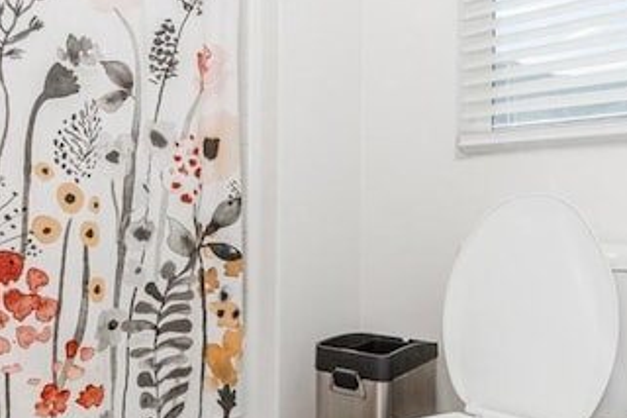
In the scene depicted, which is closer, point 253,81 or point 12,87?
point 12,87

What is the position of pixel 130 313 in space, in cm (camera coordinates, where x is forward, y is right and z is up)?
(143, -41, -24)

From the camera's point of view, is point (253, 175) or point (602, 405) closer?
point (602, 405)

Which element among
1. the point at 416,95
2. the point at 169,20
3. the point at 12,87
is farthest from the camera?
the point at 416,95

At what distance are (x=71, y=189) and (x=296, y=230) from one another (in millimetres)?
643

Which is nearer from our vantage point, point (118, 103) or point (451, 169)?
point (118, 103)

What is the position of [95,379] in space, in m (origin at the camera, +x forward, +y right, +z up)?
(1.37, -0.47, -0.37)

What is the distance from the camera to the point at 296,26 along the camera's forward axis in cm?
176

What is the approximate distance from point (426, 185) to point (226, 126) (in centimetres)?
60

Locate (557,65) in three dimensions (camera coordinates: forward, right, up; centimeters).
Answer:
(155, 61, 36)

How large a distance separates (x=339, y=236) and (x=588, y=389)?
33.4 inches

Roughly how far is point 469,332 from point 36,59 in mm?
1086

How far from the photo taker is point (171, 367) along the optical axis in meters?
1.51

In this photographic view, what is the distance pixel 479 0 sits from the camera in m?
1.70

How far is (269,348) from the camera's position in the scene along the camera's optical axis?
1717mm

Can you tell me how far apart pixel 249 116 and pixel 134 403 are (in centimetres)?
77

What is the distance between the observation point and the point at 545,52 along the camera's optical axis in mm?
1576

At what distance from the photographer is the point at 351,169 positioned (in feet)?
6.32

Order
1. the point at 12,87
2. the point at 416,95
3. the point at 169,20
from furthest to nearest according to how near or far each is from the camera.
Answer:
the point at 416,95, the point at 169,20, the point at 12,87

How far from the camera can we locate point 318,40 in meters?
1.82

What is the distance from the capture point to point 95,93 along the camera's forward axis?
1.35m

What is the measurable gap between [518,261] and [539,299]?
3.6 inches

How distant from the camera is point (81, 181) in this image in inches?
52.5
